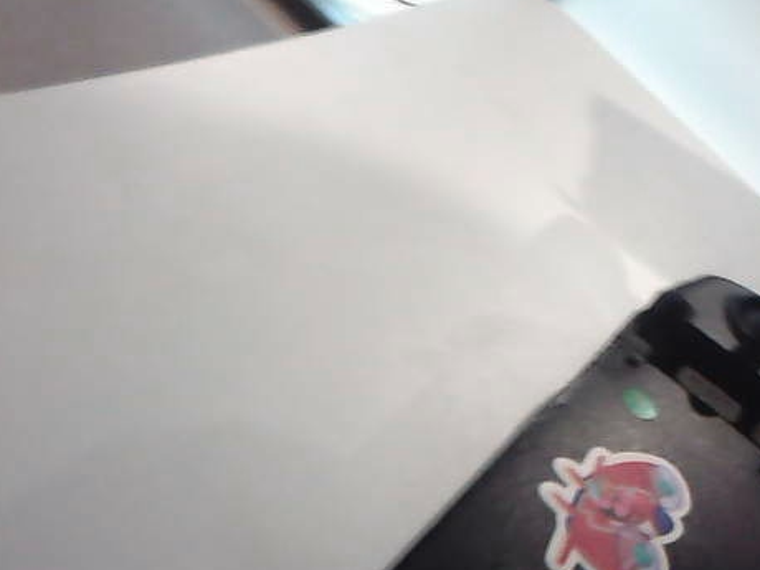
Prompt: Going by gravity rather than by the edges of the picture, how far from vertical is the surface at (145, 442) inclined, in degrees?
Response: 90

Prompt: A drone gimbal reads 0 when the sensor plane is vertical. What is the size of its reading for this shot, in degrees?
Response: 41

